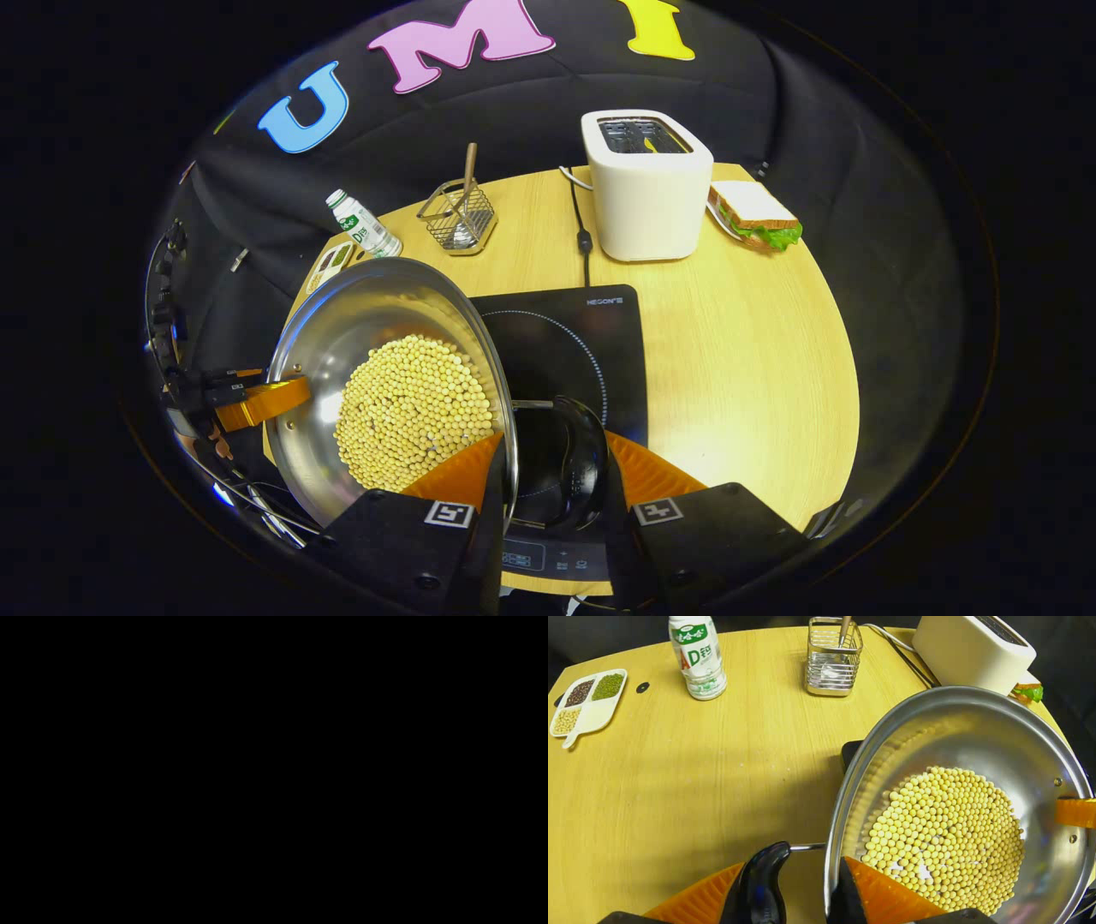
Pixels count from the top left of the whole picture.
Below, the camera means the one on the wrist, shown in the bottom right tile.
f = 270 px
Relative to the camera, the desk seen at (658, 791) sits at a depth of 29.7 cm.
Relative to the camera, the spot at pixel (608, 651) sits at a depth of 43.1 cm.
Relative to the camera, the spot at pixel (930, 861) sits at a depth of 18.5 cm.
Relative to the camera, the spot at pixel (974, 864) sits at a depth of 18.8 cm.
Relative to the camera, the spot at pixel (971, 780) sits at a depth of 22.4 cm.
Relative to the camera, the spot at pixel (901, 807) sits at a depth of 20.3 cm.
